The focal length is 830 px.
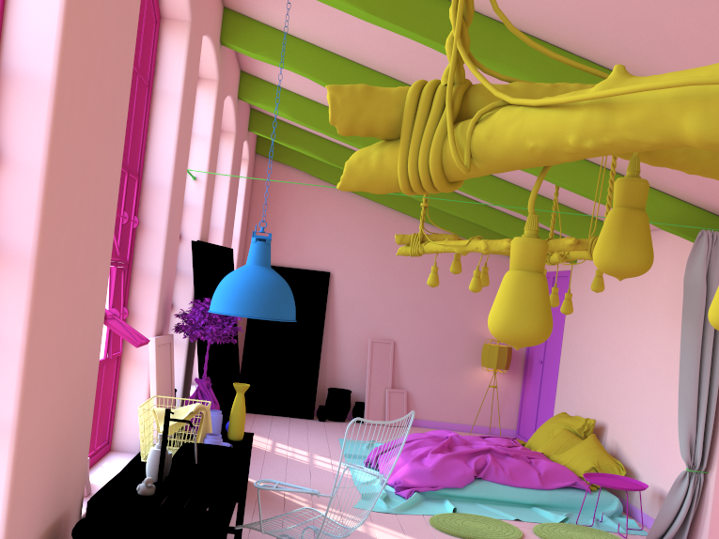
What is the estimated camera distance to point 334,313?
12.7 metres

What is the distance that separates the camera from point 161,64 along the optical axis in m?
5.43

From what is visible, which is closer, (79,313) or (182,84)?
(79,313)

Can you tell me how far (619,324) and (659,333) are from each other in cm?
104

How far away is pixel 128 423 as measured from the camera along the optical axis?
5.36 meters

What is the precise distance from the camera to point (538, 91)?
4.68 ft

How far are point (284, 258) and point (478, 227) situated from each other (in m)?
2.99

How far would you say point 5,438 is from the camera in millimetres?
2792

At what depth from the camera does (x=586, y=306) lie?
10.5 m

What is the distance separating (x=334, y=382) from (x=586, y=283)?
418 cm

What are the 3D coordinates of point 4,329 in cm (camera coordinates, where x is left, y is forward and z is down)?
(119, 280, 20)

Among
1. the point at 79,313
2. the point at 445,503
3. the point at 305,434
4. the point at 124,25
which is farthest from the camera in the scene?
the point at 305,434

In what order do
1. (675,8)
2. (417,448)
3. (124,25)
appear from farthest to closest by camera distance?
(417,448) → (675,8) → (124,25)

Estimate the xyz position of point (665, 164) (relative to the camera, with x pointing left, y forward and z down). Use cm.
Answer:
(-56, 153, -19)

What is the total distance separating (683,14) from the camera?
13.5 ft

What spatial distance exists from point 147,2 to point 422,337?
332 inches

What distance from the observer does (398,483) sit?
26.6 ft

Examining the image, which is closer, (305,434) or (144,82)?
(144,82)

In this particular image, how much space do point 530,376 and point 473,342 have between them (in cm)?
101

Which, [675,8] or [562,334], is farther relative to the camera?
[562,334]

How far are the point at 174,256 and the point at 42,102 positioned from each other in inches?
119

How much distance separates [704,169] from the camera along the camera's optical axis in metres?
1.53

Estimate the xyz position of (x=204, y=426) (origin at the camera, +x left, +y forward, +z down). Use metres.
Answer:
(0.91, 4.85, 0.92)
